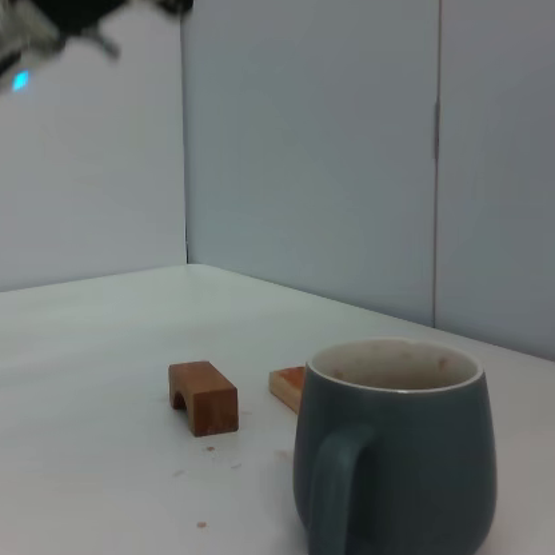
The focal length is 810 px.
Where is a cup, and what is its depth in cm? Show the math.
Pixel: (394, 442)
Edges: (295, 456), (494, 456)
Size in the image = 494 - 295 = 199 px
Actual size ~ 8.7 cm
Depth = focal length * actual size / size in the image = 810 * 8.7 / 199 = 35.4 cm
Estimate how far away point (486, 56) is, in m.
0.642
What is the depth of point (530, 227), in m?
0.633
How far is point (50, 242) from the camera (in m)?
0.963
